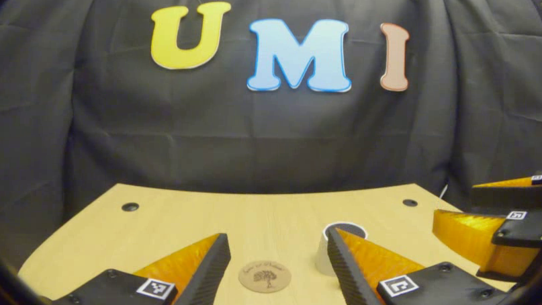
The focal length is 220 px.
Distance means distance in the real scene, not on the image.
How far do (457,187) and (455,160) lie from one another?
0.118m

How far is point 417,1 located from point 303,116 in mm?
799

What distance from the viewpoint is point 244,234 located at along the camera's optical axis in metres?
0.453

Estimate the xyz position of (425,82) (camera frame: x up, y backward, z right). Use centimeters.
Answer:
(28.8, -60.9, 57.9)

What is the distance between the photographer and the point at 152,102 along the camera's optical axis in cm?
64.7

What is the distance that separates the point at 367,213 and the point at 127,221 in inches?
24.90

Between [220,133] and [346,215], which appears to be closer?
[346,215]

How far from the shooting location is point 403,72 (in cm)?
62.5

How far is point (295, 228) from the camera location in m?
0.478

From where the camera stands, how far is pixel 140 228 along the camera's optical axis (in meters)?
0.429

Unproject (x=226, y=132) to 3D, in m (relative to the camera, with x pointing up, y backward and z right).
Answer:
(0.074, -0.681, -0.144)

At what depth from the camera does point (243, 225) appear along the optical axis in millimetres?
493

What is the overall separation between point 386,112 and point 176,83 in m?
0.729

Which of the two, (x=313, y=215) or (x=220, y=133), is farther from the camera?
(x=220, y=133)

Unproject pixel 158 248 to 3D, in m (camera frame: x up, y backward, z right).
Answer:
(-0.234, -0.364, -0.235)

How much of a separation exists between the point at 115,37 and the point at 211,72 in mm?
494

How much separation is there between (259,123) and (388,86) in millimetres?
479

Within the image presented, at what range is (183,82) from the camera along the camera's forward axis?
0.630 metres

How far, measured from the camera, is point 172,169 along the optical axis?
2.363 feet

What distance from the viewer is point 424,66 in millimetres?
602
